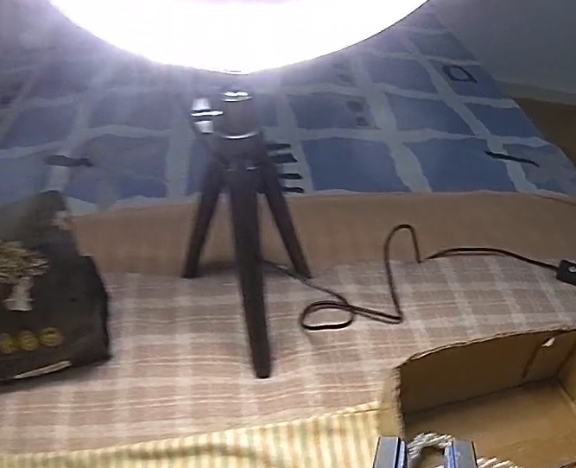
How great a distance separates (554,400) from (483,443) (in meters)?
0.08

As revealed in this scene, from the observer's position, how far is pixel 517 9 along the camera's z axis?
152.3 centimetres

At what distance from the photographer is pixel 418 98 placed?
0.84 meters

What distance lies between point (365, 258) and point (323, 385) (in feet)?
0.49

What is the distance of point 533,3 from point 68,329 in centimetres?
169.0

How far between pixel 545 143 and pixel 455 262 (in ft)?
1.29

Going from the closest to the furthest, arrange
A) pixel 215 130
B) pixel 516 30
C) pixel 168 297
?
pixel 215 130 < pixel 168 297 < pixel 516 30

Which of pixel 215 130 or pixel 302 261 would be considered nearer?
pixel 215 130

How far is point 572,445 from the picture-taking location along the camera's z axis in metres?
0.33

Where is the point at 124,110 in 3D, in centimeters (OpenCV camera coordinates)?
(-24.4, -18.2, 74.4)

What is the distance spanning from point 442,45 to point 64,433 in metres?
1.05

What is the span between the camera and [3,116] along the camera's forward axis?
0.77 m

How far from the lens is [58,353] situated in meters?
0.37

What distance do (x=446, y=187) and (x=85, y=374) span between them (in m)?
0.45

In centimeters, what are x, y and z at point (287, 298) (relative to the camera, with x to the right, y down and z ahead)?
(-0.1, 5.4, 45.6)

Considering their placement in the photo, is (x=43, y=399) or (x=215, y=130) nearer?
(x=215, y=130)

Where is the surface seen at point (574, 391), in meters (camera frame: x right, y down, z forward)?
(0.220, 0.120, 0.357)

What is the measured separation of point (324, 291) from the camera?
46.2 cm

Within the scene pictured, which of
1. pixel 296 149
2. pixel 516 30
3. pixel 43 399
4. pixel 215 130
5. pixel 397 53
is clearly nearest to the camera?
pixel 215 130

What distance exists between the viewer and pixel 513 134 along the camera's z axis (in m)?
0.77

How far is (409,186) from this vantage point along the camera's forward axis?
2.039ft

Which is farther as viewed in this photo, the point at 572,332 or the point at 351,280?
the point at 351,280

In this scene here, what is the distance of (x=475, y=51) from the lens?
1.62 meters
